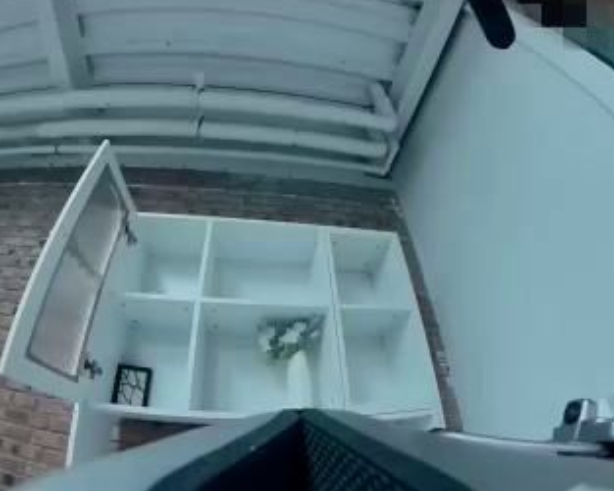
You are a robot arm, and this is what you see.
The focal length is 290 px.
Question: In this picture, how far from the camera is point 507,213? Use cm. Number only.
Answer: 96.4

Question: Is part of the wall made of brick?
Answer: Yes, it is.

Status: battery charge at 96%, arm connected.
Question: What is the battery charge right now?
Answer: The battery charge is at 96%.

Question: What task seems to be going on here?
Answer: Opening or closing a cabinet

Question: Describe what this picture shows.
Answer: A white wall cabinet with a glass-panelled door standing open hangs on a brick wall, with a vase of white flowers and a small dark-framed object on its shelves and white pipes running along the ceiling above.

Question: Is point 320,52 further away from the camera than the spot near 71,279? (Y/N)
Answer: Y

